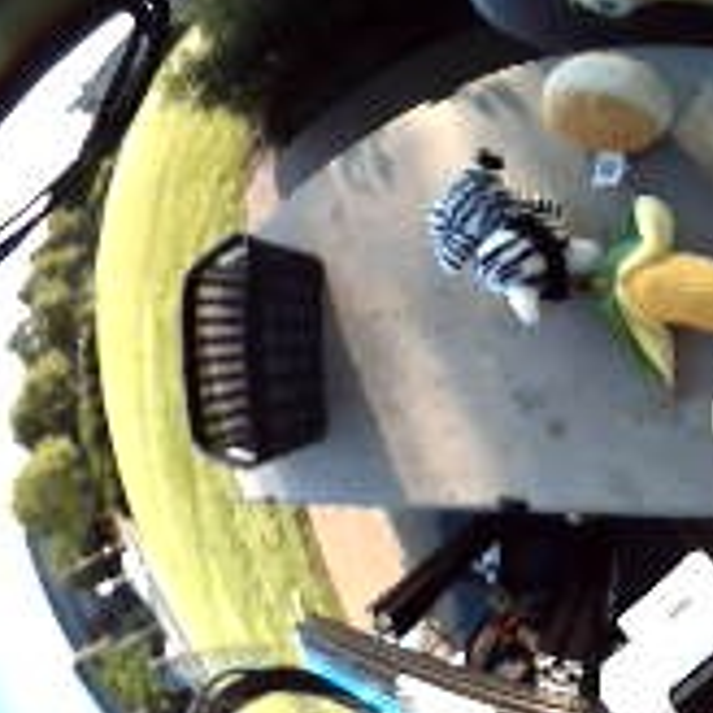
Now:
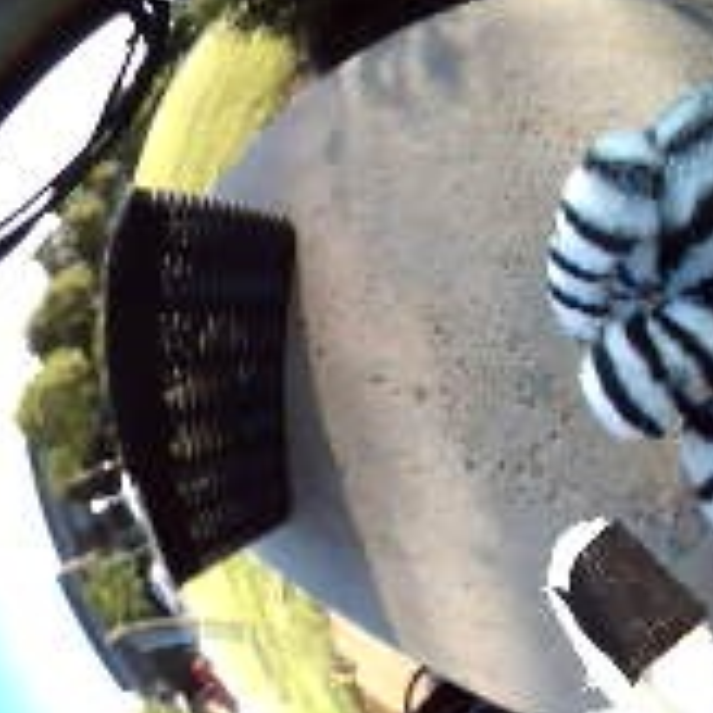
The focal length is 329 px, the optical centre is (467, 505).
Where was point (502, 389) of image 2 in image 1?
[431, 298]
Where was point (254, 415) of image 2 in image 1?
[306, 357]
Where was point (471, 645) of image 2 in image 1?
[447, 453]
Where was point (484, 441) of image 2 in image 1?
[428, 322]
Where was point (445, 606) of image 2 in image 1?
[428, 432]
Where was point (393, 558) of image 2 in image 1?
[395, 416]
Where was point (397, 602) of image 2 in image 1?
[401, 451]
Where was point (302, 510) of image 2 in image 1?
[334, 422]
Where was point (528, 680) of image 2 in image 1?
[484, 461]
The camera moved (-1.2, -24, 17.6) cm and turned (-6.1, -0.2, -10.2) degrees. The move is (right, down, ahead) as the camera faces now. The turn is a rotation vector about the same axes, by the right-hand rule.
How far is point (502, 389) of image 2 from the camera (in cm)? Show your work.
Match in image 1: (431, 298)
Lens distortion: too large to triangulate
Depth: about 16.5 cm
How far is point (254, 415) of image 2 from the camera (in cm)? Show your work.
Match in image 1: (306, 357)
Lens distortion: too large to triangulate
Depth: about 25.6 cm
